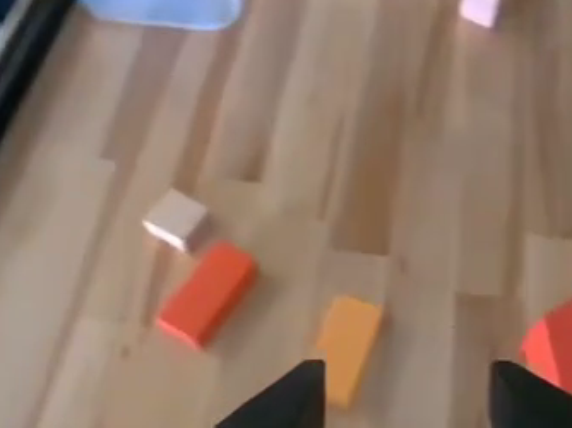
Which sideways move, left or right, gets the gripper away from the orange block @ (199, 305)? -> Right
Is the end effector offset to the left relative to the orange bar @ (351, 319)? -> No
